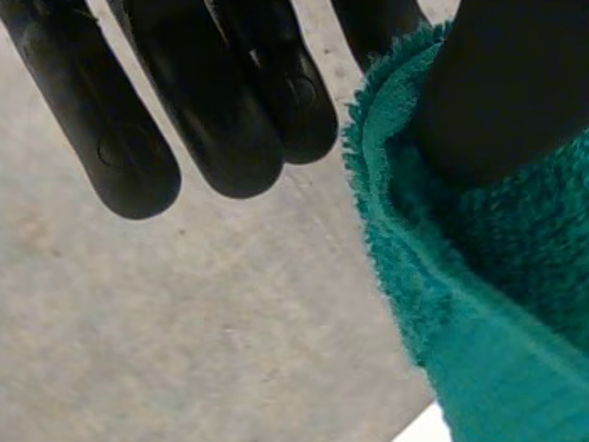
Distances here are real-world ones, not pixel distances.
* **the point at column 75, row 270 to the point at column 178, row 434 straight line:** 19.4 centimetres.
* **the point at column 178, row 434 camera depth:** 67.6 centimetres.
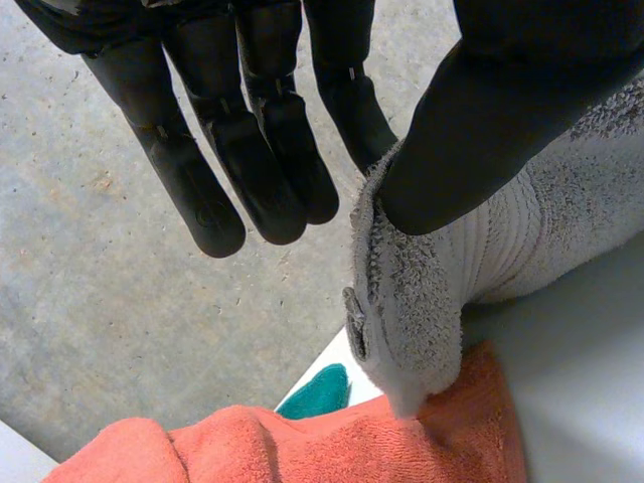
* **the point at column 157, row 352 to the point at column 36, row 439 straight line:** 18.9 centimetres.
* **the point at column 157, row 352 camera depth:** 57.2 centimetres.
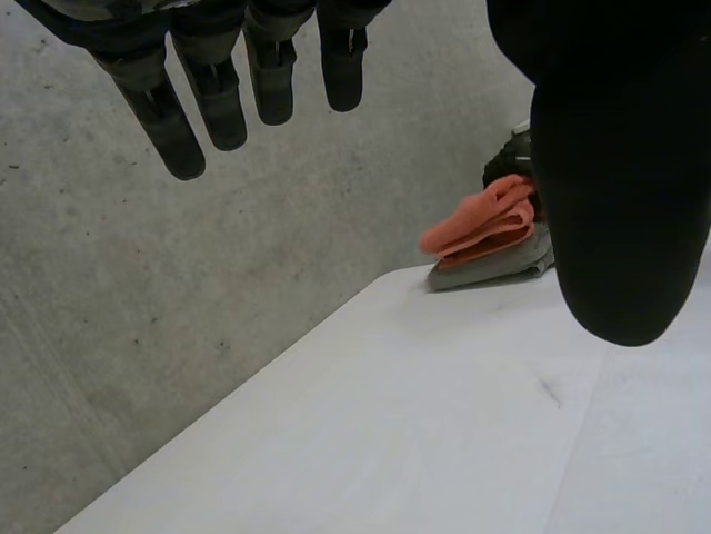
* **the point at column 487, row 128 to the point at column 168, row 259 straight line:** 123.5 centimetres.
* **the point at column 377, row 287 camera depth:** 93.8 centimetres.
